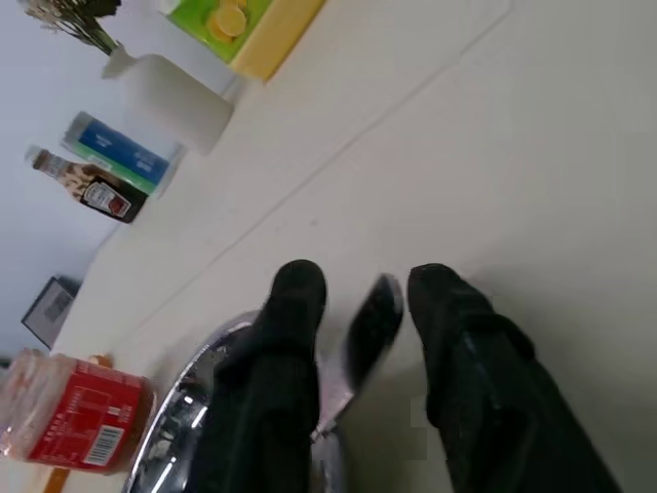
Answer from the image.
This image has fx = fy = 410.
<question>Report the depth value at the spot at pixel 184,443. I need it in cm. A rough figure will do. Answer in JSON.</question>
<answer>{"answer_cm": 19}</answer>
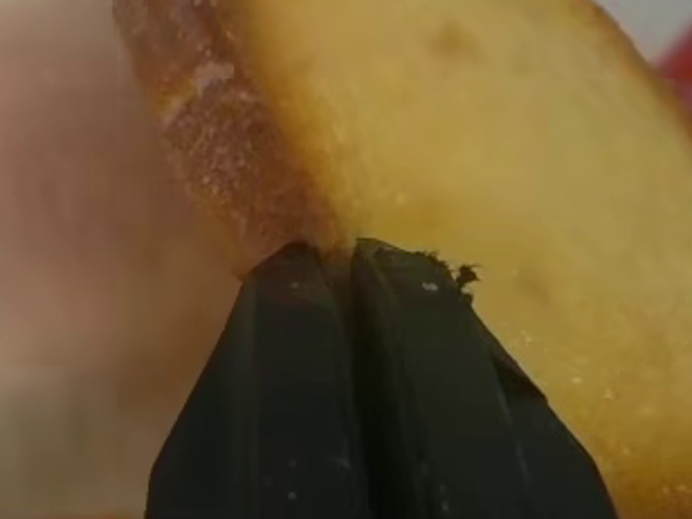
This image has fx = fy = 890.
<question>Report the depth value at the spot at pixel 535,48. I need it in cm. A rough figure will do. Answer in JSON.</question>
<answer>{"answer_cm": 15}</answer>
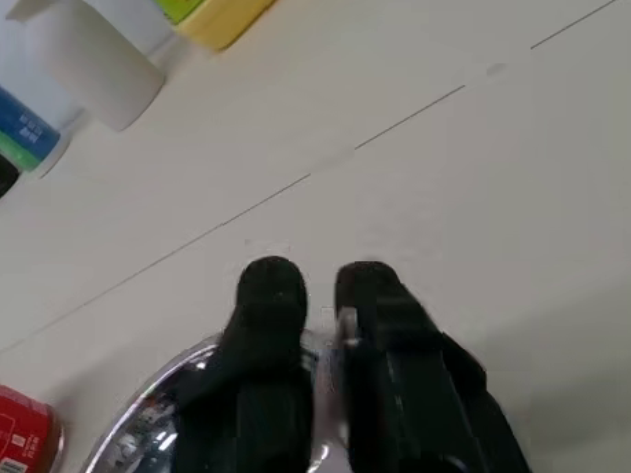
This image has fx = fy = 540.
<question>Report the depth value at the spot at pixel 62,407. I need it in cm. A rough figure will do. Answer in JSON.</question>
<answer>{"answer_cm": 28}</answer>
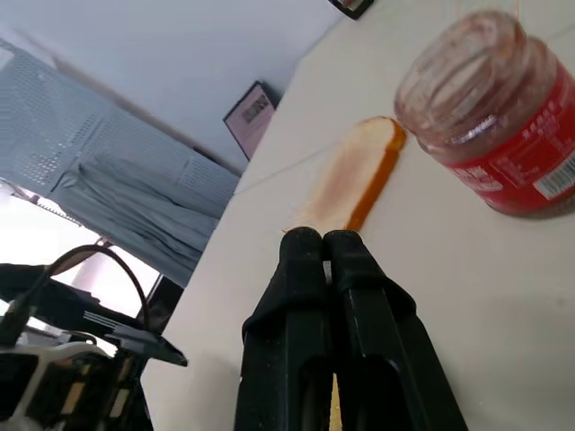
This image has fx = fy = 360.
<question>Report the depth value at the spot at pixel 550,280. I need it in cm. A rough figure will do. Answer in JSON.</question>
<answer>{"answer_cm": 15}</answer>
